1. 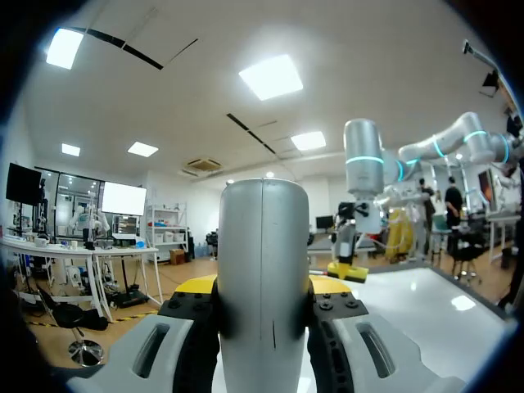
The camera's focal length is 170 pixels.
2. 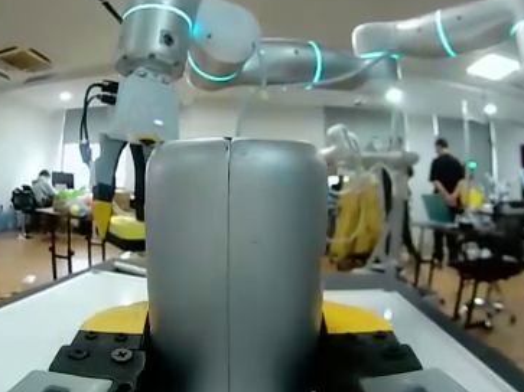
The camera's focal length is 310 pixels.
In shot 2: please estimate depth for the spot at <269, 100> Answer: 4.89 metres
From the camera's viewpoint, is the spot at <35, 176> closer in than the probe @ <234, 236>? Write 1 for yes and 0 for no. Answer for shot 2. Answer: 0
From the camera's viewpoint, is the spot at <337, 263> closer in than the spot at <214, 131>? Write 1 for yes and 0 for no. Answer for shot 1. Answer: 1
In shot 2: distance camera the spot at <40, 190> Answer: 4.05 metres
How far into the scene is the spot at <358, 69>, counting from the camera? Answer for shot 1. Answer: 1.38 metres
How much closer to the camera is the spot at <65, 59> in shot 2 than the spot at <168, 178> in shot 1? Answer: 1.41 metres
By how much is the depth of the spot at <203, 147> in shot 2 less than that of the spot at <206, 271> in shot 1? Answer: 3.41 metres
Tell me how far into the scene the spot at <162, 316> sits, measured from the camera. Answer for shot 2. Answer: 0.08 metres
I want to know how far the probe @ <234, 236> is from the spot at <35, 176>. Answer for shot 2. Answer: 5.94 metres
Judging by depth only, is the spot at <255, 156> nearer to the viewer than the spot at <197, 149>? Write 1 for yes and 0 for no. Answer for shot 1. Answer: 0
